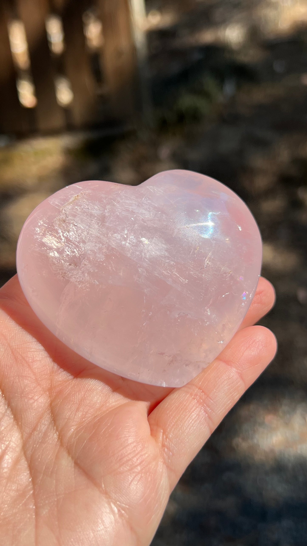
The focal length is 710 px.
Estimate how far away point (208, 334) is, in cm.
21.7
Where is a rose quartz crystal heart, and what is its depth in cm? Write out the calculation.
Position in the image: (143, 272)
Endpoints: (17, 267), (258, 277)
Apparent size = √((258 − 17)² + (277 − 267)²) = 241 px
True size ≈ 7.4 cm
Distance from the camera = focal length × true size / apparent size = 710 × 7.4 / 241 = 21.8 cm
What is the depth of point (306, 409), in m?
0.275
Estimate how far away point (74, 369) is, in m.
0.224
